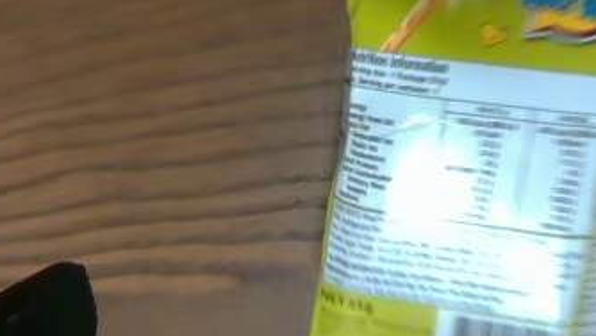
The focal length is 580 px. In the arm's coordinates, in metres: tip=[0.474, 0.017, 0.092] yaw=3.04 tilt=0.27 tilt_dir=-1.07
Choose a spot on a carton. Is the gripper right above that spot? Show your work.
Carton: at (482, 126)
Spot straight below the gripper: (387, 159)
Gap right in the image ≈ 0.025 m
Gap up in the image ≈ 0.012 m
Image right, in the arm's axes = (cos(yaw), sin(yaw)) = (cos(3.04), sin(3.04)) = (-0.995, 0.101)
Image up, in the arm's axes = (-sin(yaw), cos(yaw)) = (-0.101, -0.995)
Move = gap right · image right + gap up · image up = 0.025 · (-0.995, 0.101) + 0.012 · (-0.101, -0.995) = (-0.026, -0.009) m
Goal = tip + move = (0.474, 0.017) + (-0.026, -0.009) = (0.448, 0.008) m
Length of the move = √((-0.026)² + (-0.009)²) = 0.028 m
Lined up (within 0.02 m)? 0.028 ≥ 0.02, so no
